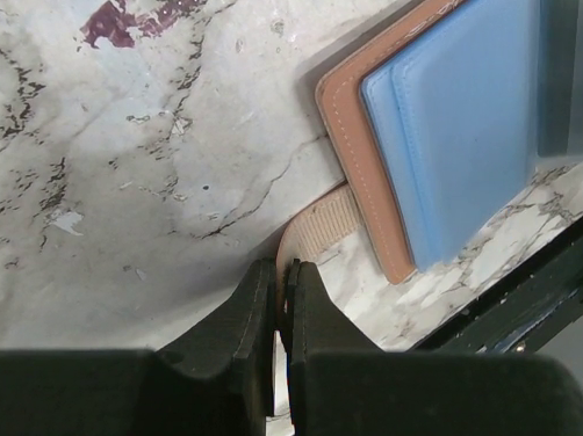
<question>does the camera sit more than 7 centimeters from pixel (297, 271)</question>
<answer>yes</answer>
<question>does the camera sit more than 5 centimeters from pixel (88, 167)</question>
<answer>yes</answer>
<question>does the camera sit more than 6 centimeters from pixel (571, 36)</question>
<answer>yes</answer>
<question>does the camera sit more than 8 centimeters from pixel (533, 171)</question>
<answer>yes</answer>
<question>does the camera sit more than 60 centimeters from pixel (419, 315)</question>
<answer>no</answer>
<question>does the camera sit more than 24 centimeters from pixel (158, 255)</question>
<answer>no</answer>
